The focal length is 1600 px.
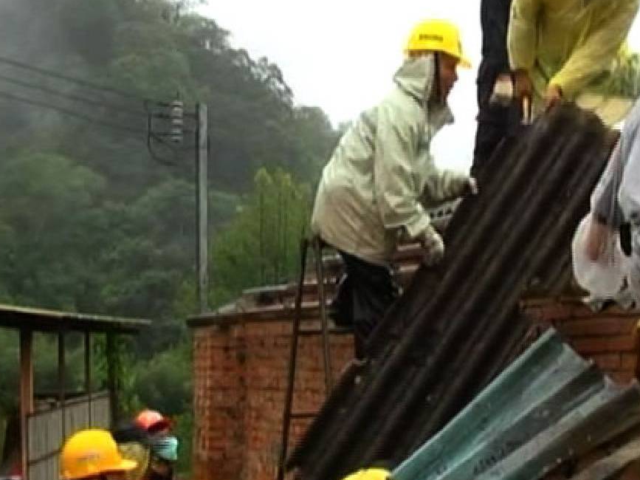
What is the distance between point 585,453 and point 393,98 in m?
2.72

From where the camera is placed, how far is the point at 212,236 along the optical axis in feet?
141

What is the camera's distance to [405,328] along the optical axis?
6.36 metres

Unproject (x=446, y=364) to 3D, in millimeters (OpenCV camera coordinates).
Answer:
(493, 483, 6190)

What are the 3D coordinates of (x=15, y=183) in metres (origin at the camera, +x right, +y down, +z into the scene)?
(-9.10, -1.68, 47.88)

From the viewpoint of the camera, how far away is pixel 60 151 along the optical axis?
53290mm

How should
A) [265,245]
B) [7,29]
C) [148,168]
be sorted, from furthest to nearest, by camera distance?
1. [7,29]
2. [148,168]
3. [265,245]

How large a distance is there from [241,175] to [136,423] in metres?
45.1

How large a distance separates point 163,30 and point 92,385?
43.6 metres

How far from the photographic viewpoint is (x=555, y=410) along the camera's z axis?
4105mm

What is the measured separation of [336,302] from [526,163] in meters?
1.16

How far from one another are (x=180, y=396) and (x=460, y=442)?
30.3m

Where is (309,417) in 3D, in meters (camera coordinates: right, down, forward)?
(-0.05, 0.90, 8.05)

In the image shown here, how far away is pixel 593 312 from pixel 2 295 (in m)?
35.3

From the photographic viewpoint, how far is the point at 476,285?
20.5 ft

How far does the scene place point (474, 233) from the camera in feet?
21.0

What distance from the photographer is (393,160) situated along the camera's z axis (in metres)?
6.26

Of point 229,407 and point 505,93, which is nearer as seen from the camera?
point 505,93

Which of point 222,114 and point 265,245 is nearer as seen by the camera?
point 265,245

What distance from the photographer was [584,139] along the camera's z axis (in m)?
6.18

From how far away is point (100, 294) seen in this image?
42028 mm

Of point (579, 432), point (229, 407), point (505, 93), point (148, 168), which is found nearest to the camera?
point (579, 432)

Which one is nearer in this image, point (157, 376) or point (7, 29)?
point (157, 376)
